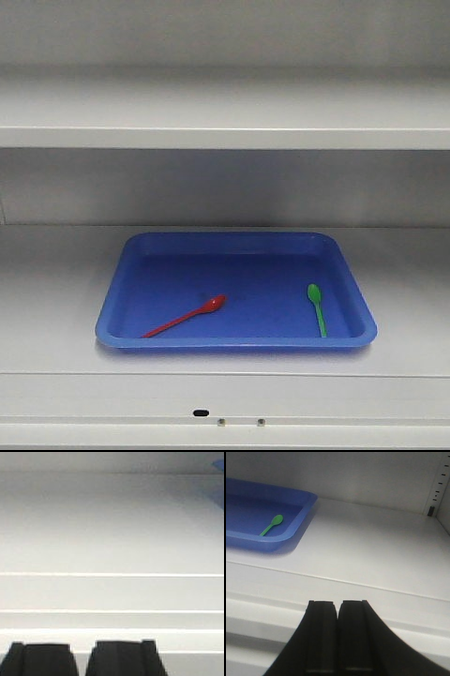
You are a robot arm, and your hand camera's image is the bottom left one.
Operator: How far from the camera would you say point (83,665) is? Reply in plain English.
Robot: Relative to the camera, point (83,665) sits at a depth of 25.9 centimeters.
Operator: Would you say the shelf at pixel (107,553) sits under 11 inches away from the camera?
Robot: nope
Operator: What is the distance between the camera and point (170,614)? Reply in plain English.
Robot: Point (170,614) lies at roughly 29.5 centimeters from the camera.
